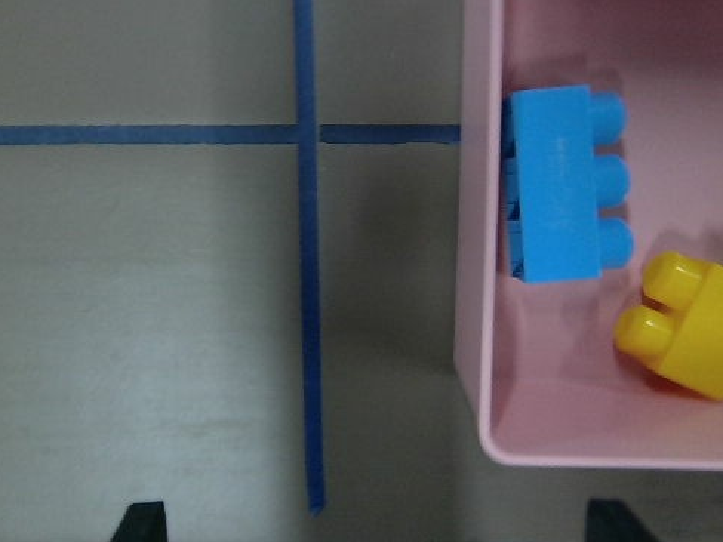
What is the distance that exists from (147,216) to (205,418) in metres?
0.116

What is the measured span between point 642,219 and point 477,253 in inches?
4.86

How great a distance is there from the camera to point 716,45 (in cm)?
37.1

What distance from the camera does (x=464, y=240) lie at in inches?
13.96

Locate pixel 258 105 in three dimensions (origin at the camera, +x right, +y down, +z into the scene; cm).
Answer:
(-5.5, -8.8, 36.3)

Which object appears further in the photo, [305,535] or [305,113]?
[305,535]

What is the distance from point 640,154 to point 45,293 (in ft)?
1.087

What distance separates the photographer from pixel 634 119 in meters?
0.374

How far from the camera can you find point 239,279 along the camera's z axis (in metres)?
0.373

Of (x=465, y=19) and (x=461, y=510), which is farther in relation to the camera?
(x=461, y=510)

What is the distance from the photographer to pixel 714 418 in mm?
344

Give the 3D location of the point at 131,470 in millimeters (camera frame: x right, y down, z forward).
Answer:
(-130, 112, 383)

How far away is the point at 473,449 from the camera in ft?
1.288

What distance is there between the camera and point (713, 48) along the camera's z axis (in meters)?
0.371

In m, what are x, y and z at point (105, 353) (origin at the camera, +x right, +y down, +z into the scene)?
(-0.141, 0.046, 0.374)

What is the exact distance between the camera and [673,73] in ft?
1.220

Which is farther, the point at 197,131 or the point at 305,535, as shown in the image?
the point at 305,535

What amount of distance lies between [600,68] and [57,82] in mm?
288

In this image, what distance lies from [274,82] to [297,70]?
13 mm

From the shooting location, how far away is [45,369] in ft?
1.224

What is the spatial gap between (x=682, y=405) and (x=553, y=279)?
9.5cm
